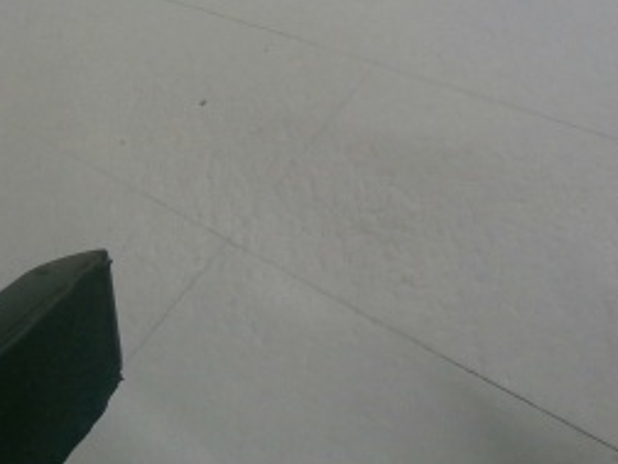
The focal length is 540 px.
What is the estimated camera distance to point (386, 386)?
13.9cm

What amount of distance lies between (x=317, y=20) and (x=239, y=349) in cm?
14.7

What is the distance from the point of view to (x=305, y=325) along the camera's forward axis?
0.15m

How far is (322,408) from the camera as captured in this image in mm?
139

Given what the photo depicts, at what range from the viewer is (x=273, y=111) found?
0.20 meters

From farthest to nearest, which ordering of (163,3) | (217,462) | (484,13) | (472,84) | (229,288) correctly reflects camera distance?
(163,3) > (484,13) > (472,84) > (229,288) > (217,462)

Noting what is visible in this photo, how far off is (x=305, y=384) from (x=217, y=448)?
0.091 ft

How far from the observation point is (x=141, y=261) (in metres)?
0.17

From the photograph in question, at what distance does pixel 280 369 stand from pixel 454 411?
0.156 ft

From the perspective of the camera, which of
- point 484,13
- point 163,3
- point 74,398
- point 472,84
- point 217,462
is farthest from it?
point 163,3

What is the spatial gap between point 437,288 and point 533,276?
27 millimetres

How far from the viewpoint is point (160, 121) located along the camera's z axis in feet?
0.69

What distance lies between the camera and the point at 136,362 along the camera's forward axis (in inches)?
6.13

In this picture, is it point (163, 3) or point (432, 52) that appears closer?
point (432, 52)

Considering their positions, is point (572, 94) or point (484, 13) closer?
point (572, 94)

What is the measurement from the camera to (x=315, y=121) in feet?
0.64

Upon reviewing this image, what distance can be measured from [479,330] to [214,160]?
0.11 m

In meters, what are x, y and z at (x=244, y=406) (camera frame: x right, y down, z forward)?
(-0.017, 0.047, 0.143)

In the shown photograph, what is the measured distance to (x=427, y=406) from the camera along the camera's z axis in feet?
0.44

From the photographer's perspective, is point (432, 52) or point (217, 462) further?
point (432, 52)

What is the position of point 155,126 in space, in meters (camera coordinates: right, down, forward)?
(-0.059, -0.041, 0.209)

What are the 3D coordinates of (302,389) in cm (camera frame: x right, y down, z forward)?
(-0.2, 4.2, 14.3)

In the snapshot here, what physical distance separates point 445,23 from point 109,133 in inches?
5.55
